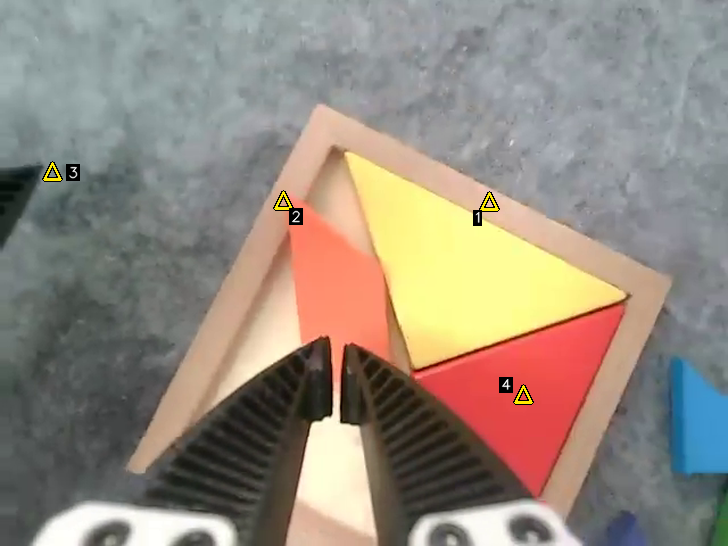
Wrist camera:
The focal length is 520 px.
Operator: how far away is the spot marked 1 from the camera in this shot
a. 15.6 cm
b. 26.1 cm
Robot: a.
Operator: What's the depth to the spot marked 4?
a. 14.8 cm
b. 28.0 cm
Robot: a.
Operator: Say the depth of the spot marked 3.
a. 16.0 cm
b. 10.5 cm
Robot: a.
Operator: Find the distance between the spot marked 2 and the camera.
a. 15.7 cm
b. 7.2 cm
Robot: a.
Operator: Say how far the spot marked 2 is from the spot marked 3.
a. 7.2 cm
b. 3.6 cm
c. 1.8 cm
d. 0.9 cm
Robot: a.
